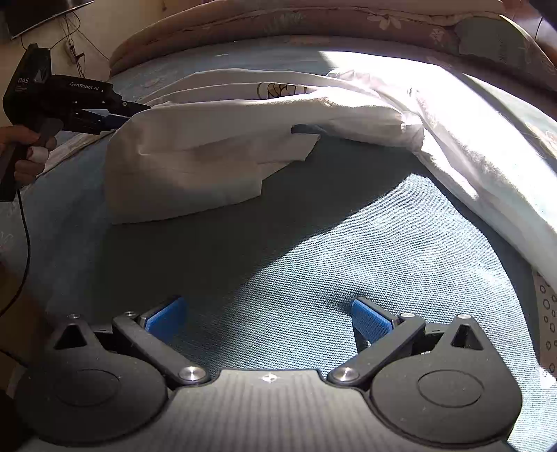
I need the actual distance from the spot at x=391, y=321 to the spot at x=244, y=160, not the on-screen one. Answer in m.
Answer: 0.182 m
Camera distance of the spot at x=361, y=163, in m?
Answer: 0.226 m
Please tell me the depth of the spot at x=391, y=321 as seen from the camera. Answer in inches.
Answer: 3.7 in
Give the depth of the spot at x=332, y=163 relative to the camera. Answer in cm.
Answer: 23.1 cm
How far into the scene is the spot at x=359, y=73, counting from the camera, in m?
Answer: 0.315 m
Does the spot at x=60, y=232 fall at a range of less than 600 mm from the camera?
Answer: Yes
